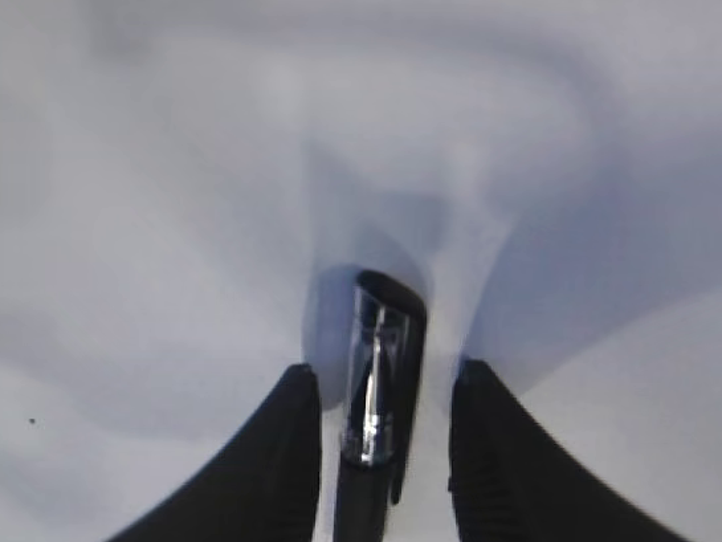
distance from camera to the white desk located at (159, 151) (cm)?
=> 11.0
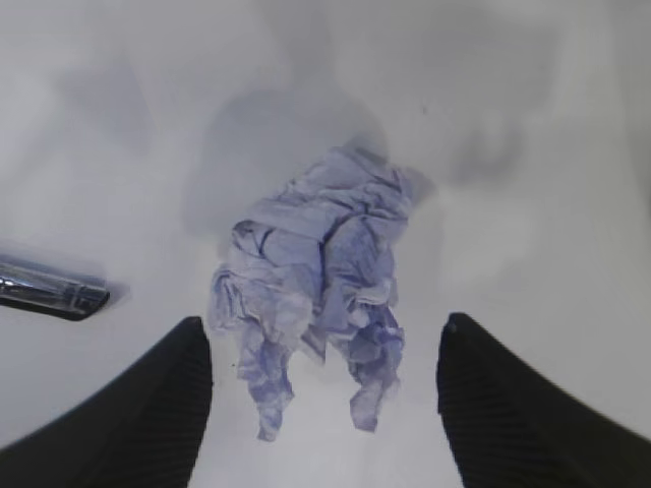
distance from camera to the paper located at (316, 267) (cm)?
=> 13.2
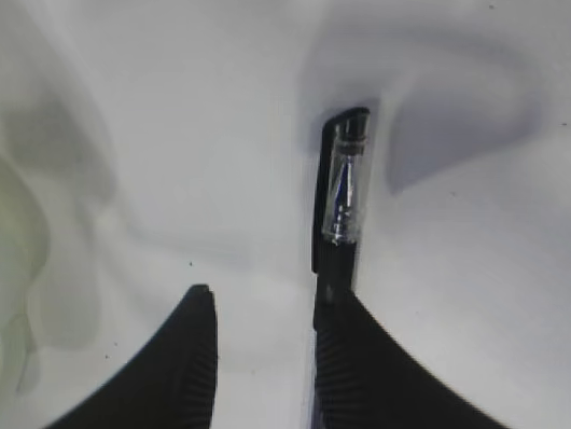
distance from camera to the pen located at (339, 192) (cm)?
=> 14.8
